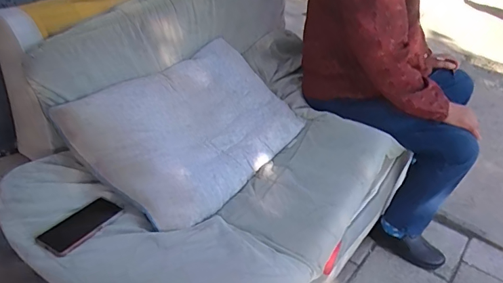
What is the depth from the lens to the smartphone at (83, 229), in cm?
82.6
